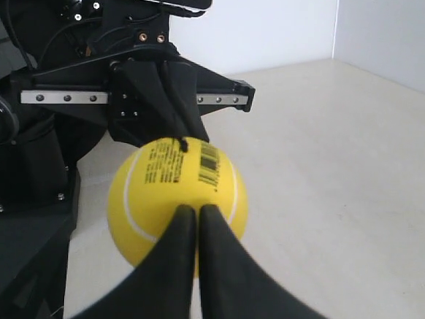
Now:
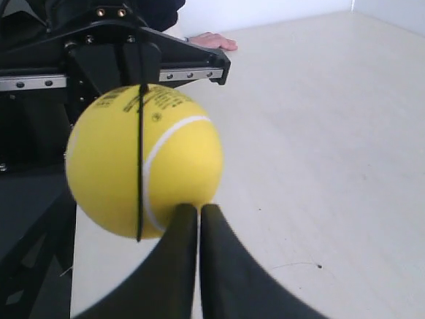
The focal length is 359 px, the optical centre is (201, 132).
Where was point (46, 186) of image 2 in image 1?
[40, 227]
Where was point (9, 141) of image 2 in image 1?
[8, 183]
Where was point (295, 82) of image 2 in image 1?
[279, 125]
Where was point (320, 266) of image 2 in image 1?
hidden
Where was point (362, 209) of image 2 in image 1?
[338, 248]
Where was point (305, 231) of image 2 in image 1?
[285, 270]
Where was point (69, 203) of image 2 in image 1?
[61, 243]
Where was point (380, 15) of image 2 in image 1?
[358, 63]
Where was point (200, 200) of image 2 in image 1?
moved
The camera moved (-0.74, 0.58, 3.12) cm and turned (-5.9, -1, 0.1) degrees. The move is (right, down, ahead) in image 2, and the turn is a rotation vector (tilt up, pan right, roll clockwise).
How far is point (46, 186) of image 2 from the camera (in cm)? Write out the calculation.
In image 1: (40, 227)
Lens distortion: small
Without the rotation = (40, 227) rotated by (5.9, 1, -0.1) degrees = (51, 188)
Parallax in x = 51 - 46 = 5 px, too small to triangulate
Depth ~ 37.6 cm
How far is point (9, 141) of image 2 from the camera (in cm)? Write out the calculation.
In image 1: (8, 183)
Lens distortion: small
Without the rotation = (8, 183) rotated by (5.9, 1, -0.1) degrees = (18, 146)
Parallax in x = 18 - 9 = 9 px, too small to triangulate
Depth ~ 37.9 cm
